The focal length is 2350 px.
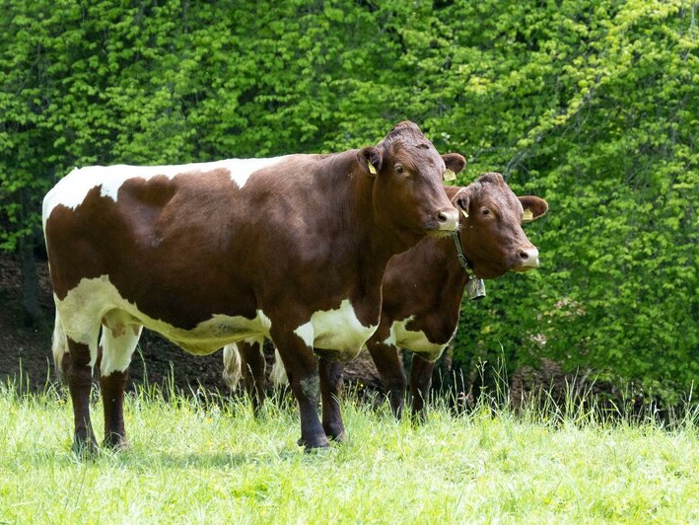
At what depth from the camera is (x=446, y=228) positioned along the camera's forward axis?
562 inches

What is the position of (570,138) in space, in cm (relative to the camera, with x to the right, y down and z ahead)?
(303, -170, 3218)

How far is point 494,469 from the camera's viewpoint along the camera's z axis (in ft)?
44.6

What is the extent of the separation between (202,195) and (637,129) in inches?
665

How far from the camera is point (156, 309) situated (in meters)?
15.6

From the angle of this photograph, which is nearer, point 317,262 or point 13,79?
point 317,262

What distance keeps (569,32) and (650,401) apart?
529cm

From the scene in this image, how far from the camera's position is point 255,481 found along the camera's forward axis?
1222 centimetres

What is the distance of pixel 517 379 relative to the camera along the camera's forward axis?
39.6 meters

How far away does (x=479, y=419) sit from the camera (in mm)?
17519

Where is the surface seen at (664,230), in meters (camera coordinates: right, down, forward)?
(4.05, -0.41, 30.10)

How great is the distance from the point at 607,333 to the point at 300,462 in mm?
17791

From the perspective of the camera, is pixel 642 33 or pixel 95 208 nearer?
pixel 95 208

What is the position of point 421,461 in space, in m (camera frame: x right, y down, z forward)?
(0.42, 1.17, 13.82)

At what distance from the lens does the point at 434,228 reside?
564 inches

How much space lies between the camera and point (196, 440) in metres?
16.0

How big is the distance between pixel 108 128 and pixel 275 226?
21988 mm

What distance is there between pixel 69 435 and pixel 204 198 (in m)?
2.17

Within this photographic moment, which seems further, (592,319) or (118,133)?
(118,133)

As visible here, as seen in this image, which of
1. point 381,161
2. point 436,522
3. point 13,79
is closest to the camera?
point 436,522

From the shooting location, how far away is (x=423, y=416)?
19.3 m

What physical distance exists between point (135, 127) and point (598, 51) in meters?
7.64

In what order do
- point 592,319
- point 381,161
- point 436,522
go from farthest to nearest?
1. point 592,319
2. point 381,161
3. point 436,522
